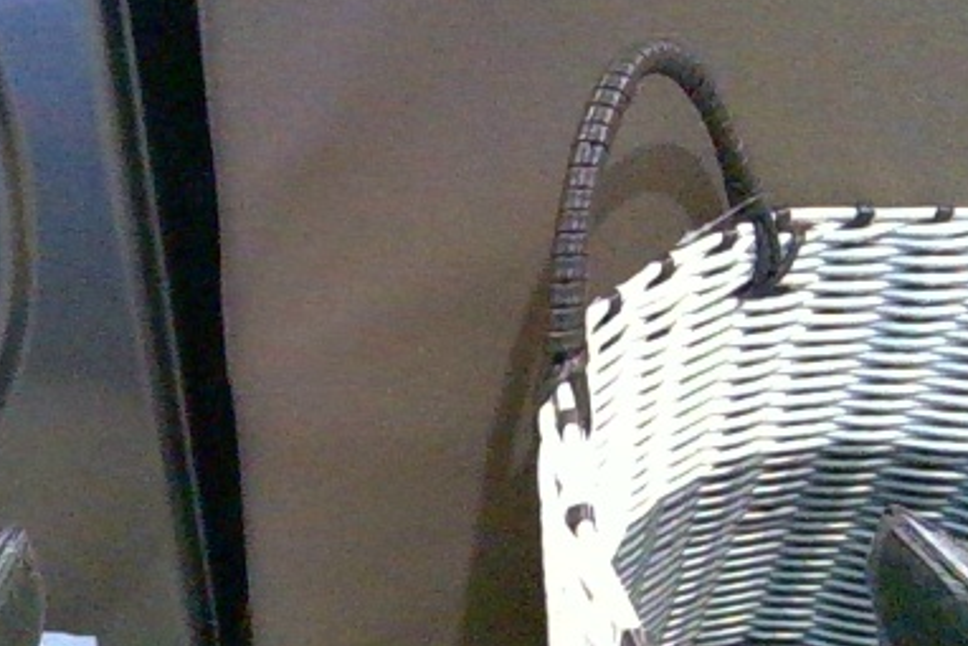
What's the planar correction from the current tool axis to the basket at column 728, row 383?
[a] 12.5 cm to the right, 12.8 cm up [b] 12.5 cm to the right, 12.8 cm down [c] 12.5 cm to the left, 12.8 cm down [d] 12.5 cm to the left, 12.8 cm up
[b] 12.5 cm to the right, 12.8 cm down
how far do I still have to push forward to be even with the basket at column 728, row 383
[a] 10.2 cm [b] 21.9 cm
[b] 21.9 cm
